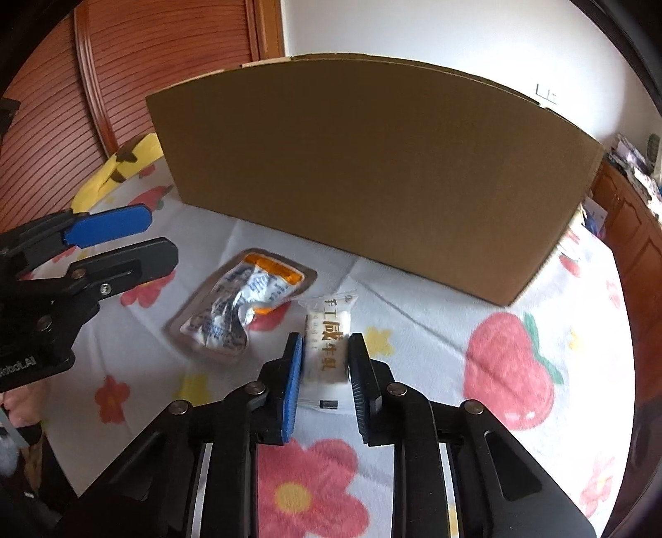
the spot at pixel [363, 175] compared to the spot at pixel [351, 246], nearer:
The spot at pixel [363, 175].
the spot at pixel [279, 253] depth estimate:
17.5 centimeters.
lens-to-spot at pixel [133, 320] distance:
14.0 centimeters.
d(the spot at pixel [133, 320], the spot at pixel [363, 175]):
17.5 centimeters.
the spot at pixel [279, 253] → the spot at pixel [351, 246] length:
5.0 centimeters.
viewer distance to the spot at pixel [322, 441]:
9.9 centimeters.
the spot at pixel [221, 143] camera depth:
14.3 centimeters.
